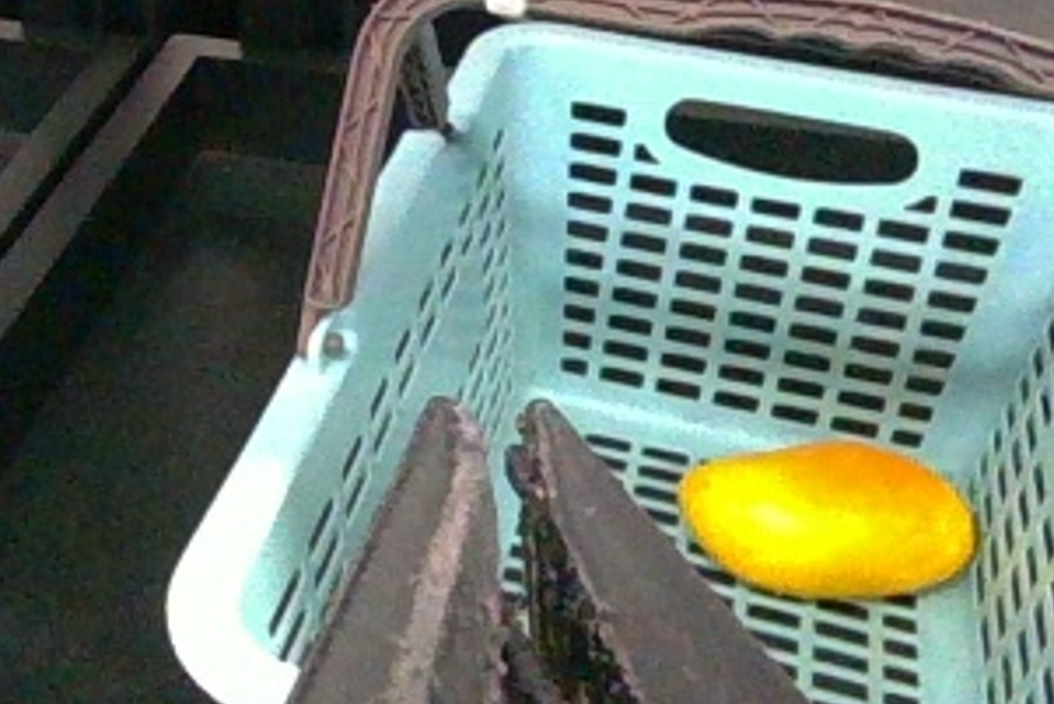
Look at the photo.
Prompt: From end to end, how long is the small yellow oval fruit @ 835,516 in centimetres?
Response: 11.5 centimetres

Prompt: The small yellow oval fruit @ 835,516 width in centimetres?
Response: 6.3 centimetres

Prompt: Measure the straight-line distance from the basket @ 702,250 to the small yellow oval fruit @ 835,516. Answer in centimetres.
Response: 13.2 centimetres

